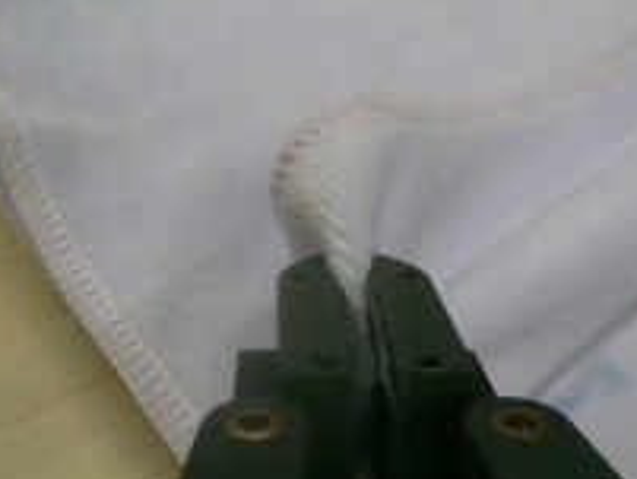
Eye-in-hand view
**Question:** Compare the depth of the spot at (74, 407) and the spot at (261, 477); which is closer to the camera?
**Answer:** the spot at (261, 477)

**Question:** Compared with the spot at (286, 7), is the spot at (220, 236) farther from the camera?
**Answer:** no

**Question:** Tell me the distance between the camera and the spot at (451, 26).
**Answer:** 21.8 centimetres

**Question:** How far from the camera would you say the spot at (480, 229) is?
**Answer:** 16.7 centimetres

